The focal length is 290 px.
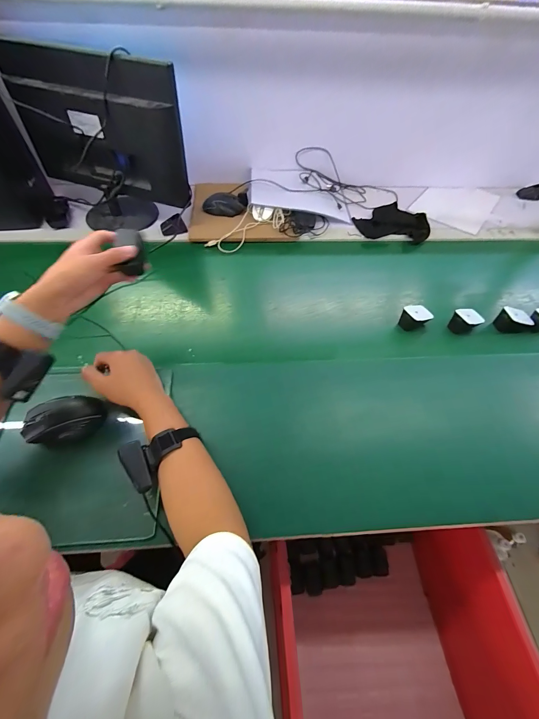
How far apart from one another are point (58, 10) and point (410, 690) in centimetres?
167.9

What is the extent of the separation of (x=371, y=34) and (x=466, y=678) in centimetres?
159.2

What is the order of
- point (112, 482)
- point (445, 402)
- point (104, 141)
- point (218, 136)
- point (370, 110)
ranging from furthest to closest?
point (218, 136)
point (370, 110)
point (104, 141)
point (445, 402)
point (112, 482)

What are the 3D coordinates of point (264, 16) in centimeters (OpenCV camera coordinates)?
(-1.1, -77.2, 64.7)

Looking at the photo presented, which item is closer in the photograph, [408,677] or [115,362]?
[115,362]

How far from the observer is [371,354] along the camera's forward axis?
2.151ft

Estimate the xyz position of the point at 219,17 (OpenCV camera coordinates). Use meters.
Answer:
(-0.113, -0.770, 0.647)

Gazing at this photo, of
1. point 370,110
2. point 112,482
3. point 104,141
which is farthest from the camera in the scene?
point 370,110

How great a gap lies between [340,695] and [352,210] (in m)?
1.23

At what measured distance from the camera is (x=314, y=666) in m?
0.66

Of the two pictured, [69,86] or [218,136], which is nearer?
[69,86]

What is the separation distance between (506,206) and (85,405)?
132.9 cm

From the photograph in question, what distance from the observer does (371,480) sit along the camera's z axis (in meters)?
0.58

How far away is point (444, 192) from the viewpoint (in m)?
0.98

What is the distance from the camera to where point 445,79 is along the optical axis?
2.364 feet

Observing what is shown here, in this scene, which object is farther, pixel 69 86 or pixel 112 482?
pixel 69 86

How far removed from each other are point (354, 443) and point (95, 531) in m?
0.49

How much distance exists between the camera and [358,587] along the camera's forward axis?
0.76 meters

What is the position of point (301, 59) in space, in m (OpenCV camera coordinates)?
(0.079, -0.741, 0.711)

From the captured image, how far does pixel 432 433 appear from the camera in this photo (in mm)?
582

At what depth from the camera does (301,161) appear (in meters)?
0.89

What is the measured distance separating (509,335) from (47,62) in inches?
46.18

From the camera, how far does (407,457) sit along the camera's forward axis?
580 mm
